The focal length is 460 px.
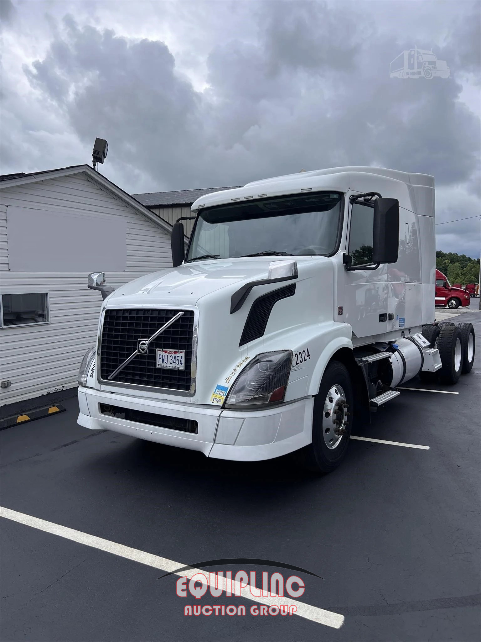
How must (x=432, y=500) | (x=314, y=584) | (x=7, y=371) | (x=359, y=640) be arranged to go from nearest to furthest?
(x=359, y=640) → (x=314, y=584) → (x=432, y=500) → (x=7, y=371)

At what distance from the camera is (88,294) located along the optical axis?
28.9 ft

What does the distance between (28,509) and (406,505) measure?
10.7 ft

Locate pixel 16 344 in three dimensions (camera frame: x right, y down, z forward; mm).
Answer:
(-3599, 385, 7418)

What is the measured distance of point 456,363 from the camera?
847cm

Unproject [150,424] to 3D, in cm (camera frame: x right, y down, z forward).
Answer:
(-78, 90, 402)

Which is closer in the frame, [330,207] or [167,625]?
[167,625]

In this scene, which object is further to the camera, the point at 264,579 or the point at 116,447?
the point at 116,447

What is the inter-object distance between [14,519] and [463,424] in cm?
532

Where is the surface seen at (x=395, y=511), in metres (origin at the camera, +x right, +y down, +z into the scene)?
(1.29, 1.58, 3.84)

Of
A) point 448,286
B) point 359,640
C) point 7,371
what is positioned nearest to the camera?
point 359,640

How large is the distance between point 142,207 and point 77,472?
639 cm

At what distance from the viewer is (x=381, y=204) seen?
445cm

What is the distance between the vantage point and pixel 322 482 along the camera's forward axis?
4.41 meters

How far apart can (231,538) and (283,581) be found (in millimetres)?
605

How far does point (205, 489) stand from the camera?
429 cm

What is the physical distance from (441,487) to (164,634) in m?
2.83

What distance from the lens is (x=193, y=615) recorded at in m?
2.72

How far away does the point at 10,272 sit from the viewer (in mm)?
7332

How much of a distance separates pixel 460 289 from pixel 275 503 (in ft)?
100

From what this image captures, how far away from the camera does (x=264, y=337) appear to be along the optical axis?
392cm

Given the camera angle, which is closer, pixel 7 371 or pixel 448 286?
pixel 7 371

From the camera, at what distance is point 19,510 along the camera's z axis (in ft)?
13.1
